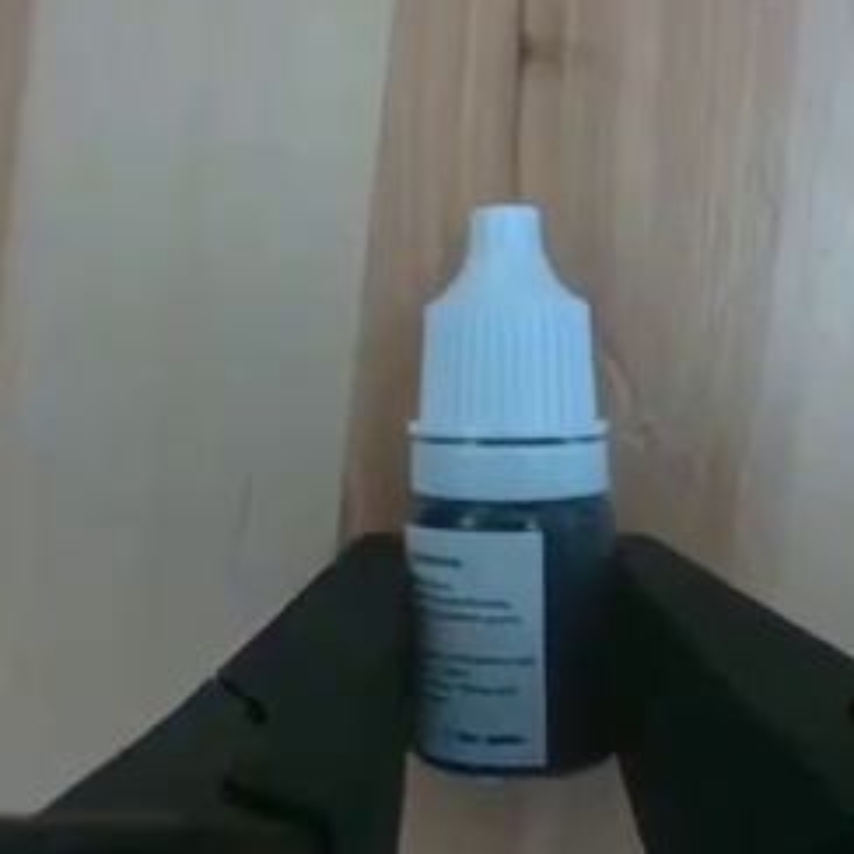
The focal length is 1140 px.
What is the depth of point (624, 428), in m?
0.110
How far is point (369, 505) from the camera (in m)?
0.111
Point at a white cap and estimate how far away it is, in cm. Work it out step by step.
Location: (505, 432)
Edges: (509, 208), (509, 498)
Apparent span = 498 - 208 = 290 px
Physical span ~ 2.6 cm
Depth = focal length * physical span / apparent span = 1140 * 2.6 / 290 = 10.2 cm
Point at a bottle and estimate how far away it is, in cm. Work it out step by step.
Location: (512, 530)
Edges: (511, 208), (511, 775)
Apparent span = 775 - 208 = 567 px
Physical span ~ 4.9 cm
Depth = focal length * physical span / apparent span = 1140 * 4.9 / 567 = 9.9 cm
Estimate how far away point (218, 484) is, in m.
0.112
